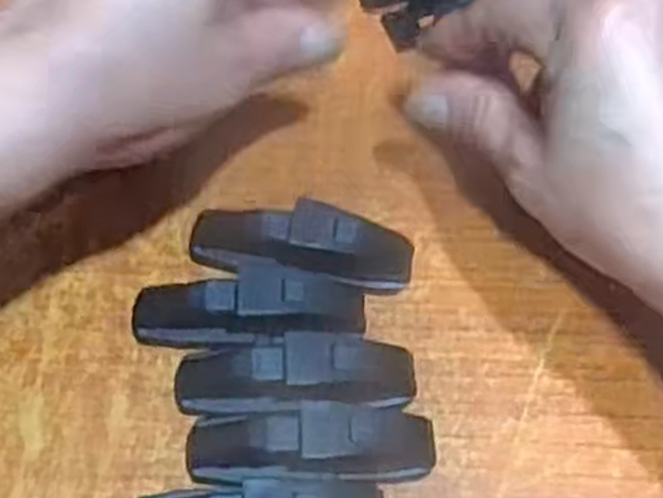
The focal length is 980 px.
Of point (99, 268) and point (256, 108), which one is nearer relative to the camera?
point (99, 268)

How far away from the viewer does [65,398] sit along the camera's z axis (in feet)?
1.028

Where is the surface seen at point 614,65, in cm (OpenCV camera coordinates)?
(7.5, -4.9, 26.3)

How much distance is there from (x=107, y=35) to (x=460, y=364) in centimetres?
15.7

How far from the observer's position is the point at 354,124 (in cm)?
37.1

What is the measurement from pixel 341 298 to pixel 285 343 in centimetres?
2.9

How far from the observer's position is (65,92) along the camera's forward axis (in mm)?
247

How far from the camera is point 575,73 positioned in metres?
0.270

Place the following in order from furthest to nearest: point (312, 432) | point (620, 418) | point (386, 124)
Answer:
point (386, 124)
point (620, 418)
point (312, 432)

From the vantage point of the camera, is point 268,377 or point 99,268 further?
point 99,268

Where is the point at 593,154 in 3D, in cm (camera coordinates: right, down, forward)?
(7.1, -2.6, 26.7)

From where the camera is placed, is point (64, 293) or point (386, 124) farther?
point (386, 124)

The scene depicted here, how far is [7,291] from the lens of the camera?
0.338 meters

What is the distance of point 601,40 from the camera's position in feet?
0.869

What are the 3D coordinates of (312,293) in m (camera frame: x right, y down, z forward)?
(-0.006, 0.014, 0.315)

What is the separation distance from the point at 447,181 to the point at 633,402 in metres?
0.101

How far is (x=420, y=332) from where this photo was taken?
0.332 m

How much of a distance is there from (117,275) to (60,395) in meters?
0.046

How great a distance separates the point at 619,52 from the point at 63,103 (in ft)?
0.481

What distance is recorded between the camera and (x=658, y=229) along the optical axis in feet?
0.853

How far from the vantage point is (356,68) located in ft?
1.253

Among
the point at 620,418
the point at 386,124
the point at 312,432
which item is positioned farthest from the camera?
the point at 386,124
